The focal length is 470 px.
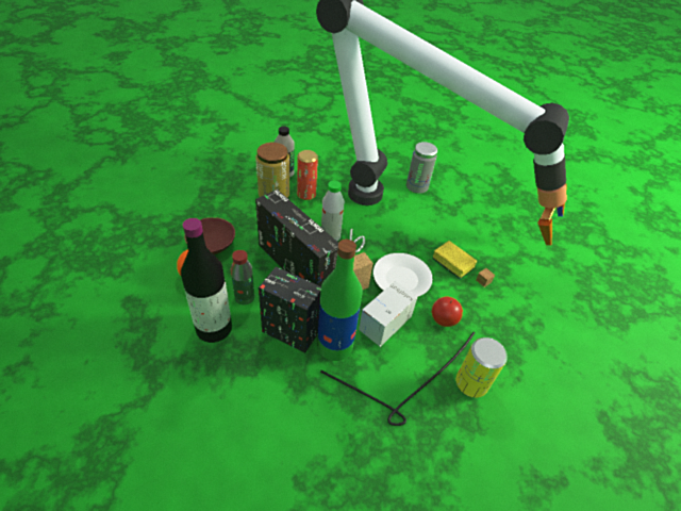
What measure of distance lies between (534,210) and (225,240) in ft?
2.86

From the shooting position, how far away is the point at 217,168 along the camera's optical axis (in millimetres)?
1373

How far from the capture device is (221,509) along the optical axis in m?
0.76

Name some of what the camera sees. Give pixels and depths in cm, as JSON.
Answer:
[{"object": "box", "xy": [387, 313], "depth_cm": 96.5}, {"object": "plate", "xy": [403, 273], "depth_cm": 114.0}, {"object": "bottle", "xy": [332, 210], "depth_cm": 111.9}]

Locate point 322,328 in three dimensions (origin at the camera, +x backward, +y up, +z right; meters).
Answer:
(-0.904, -0.141, -0.034)

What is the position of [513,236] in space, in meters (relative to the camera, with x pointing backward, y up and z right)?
(-1.266, 0.050, 0.467)

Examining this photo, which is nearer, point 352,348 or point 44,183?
point 352,348

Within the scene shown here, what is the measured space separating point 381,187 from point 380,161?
3.50 inches

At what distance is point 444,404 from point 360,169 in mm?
625

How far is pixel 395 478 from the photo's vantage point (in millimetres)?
815

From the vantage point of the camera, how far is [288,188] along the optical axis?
128.7cm

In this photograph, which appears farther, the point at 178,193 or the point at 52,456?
the point at 178,193

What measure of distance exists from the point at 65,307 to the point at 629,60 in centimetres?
244.8

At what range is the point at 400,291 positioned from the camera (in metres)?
1.01

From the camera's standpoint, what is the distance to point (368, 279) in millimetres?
1081

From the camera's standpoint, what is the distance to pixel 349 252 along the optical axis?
2.506 ft

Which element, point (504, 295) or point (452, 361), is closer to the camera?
point (452, 361)

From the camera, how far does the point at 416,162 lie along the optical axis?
1289mm
